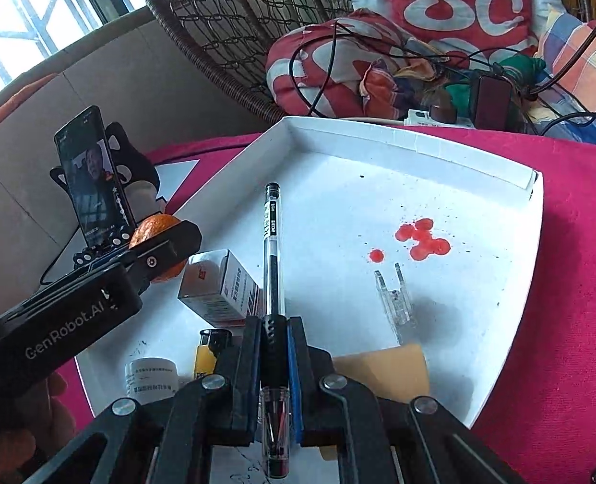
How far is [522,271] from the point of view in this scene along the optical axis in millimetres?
126

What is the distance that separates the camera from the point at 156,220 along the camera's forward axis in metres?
0.15

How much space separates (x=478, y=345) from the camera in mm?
140

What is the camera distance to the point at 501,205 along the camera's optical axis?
0.607ft

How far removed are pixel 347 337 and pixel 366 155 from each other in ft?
0.54

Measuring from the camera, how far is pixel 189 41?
1.073ft

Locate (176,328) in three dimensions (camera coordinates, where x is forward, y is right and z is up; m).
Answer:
(0.213, -0.095, -0.069)

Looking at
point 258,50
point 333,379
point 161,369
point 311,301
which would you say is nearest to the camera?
point 333,379

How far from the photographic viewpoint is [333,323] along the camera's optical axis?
180 millimetres

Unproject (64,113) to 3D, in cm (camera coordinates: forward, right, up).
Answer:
(33.5, -37.4, 21.5)

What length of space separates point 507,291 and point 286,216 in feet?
0.60

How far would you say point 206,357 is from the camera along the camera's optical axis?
0.17 m

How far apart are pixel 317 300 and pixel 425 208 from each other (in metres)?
0.11

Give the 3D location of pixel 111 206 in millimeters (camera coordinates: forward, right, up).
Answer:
(258, -190, 38)

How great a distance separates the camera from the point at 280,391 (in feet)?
0.31

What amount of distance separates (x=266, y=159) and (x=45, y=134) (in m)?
0.37

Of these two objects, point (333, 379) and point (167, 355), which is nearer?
point (333, 379)

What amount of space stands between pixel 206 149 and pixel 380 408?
0.40 meters

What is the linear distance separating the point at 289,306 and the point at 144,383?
0.355 feet

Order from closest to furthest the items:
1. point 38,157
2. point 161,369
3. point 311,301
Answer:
point 161,369 → point 311,301 → point 38,157

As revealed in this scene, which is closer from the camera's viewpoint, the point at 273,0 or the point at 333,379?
the point at 333,379

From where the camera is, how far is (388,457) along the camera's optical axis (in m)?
0.05

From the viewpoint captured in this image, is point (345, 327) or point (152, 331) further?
point (152, 331)
